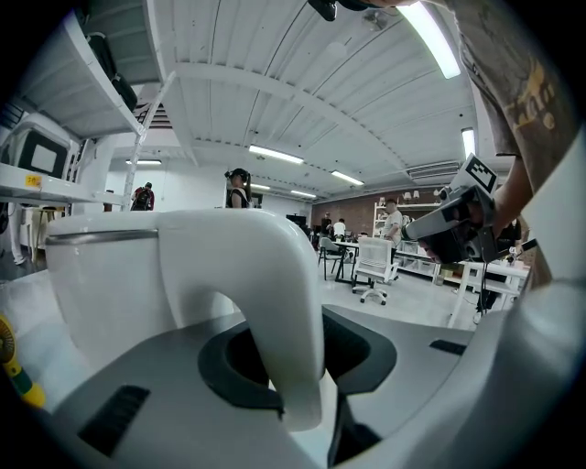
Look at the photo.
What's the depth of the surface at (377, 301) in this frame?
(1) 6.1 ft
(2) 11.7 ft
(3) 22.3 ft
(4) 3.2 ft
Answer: (1) 6.1 ft
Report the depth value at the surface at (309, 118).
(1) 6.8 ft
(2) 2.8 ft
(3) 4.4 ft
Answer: (1) 6.8 ft
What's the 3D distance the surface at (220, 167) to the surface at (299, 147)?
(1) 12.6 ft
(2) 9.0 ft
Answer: (2) 9.0 ft
